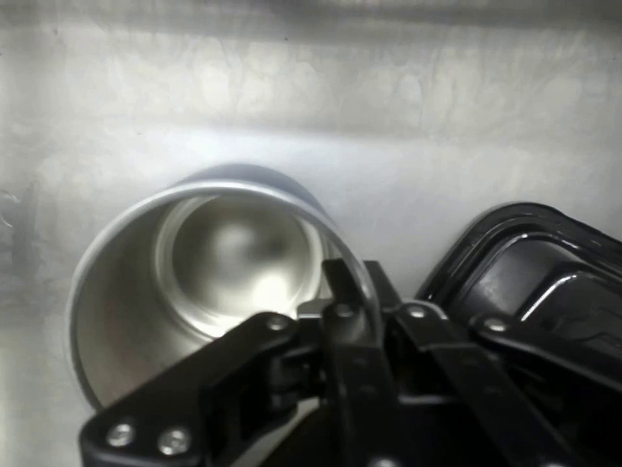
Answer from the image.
What's the additional depth of point (146, 24) compared with point (349, 359)? Measure in centimeters. 11.5
Next, the distance between point (429, 272) and point (146, 24). Measure in centimeters. 18.3
What's the camera depth reading for point (429, 124)? Measure in centimeters. 23.7
Estimate the camera's range to point (429, 272). Measure in centimeters. 25.1
